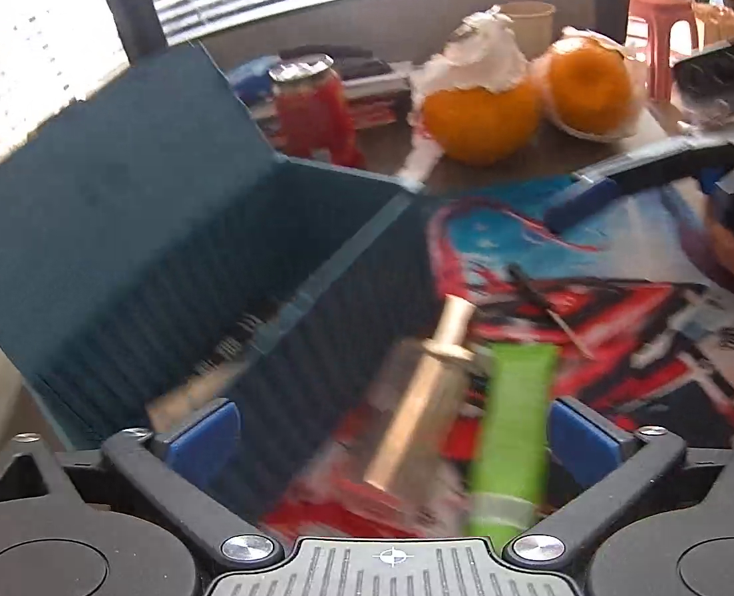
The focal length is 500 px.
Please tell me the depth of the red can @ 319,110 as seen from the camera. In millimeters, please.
Depth: 408 millimeters.
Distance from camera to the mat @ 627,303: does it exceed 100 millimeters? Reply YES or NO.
YES.
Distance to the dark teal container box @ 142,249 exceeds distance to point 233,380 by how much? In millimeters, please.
It's 65 millimeters farther away.
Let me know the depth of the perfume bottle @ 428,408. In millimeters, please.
I'd say 239 millimeters.
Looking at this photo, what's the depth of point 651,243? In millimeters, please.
It's 322 millimeters away.
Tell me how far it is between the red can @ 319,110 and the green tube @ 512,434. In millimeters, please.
It's about 310 millimeters.
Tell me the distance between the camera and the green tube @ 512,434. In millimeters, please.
Close to 230 millimeters.
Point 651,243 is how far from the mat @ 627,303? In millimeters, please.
68 millimeters
